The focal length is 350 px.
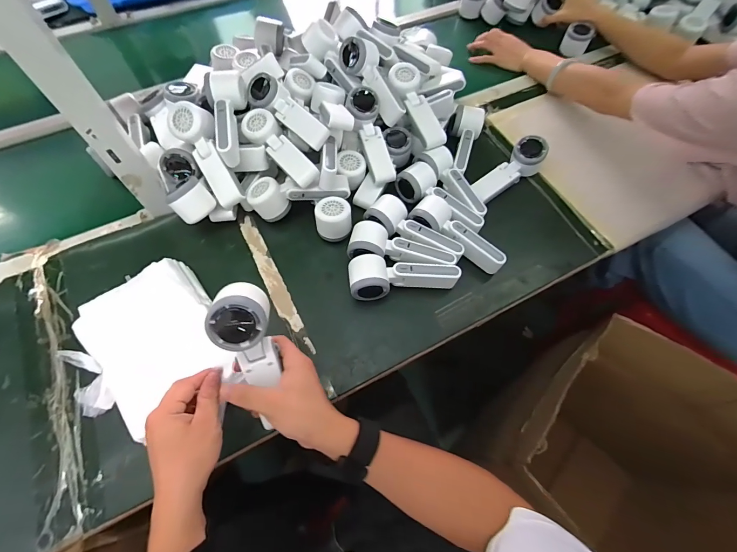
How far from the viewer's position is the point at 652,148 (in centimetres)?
61.8

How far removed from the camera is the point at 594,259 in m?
0.581

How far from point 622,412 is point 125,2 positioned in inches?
65.25

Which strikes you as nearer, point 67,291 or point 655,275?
point 67,291

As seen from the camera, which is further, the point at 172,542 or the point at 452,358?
the point at 452,358

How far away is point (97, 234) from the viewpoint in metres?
0.582

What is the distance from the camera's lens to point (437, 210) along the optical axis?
0.573 m

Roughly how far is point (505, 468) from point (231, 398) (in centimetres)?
52.9

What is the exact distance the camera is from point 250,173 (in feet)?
1.979

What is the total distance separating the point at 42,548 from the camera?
0.394 metres

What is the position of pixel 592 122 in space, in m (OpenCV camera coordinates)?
(0.445, -0.307, 0.689)

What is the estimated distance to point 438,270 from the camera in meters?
0.529

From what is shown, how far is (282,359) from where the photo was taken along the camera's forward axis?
383 millimetres

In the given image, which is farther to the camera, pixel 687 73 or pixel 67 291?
pixel 687 73

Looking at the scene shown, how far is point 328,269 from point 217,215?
0.205 meters

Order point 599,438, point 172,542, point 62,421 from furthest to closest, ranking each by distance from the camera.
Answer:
point 599,438 > point 62,421 > point 172,542

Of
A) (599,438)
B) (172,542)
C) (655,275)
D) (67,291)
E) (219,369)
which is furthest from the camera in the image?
(599,438)

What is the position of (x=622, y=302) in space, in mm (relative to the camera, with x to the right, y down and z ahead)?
(658, 69, 896)

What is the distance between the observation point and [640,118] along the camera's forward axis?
63.4 centimetres

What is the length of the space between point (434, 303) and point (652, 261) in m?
0.567

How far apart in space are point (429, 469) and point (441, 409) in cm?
96.4

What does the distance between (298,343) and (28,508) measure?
0.360m

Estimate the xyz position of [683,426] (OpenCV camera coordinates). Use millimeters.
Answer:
(600, 287, 658)
